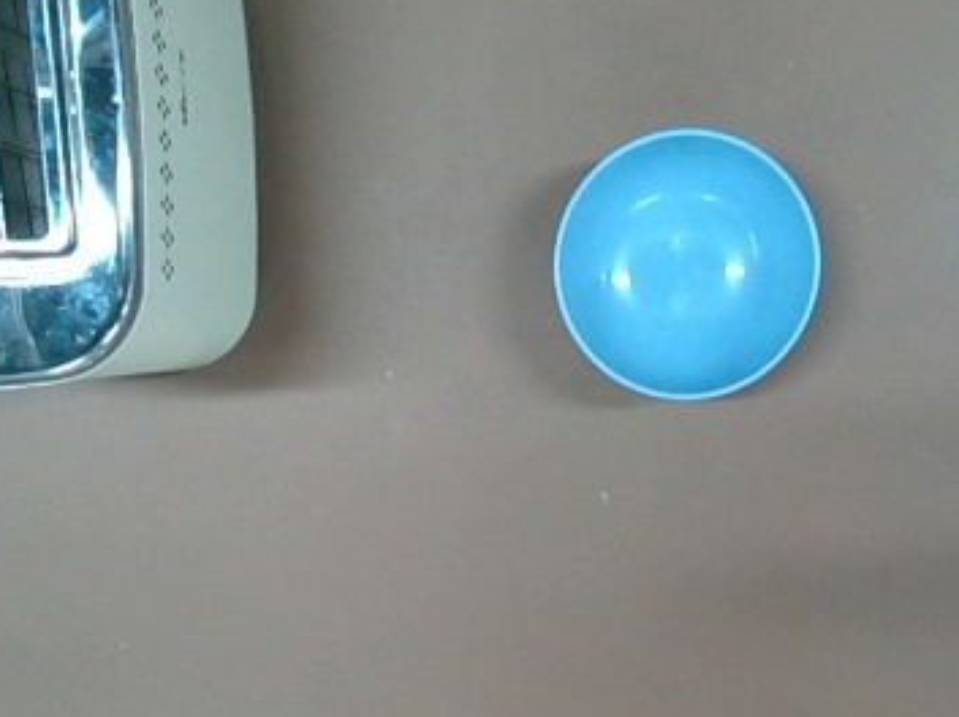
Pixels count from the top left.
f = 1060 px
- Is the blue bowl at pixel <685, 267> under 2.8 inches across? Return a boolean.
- False
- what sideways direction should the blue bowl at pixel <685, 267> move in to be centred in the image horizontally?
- Left
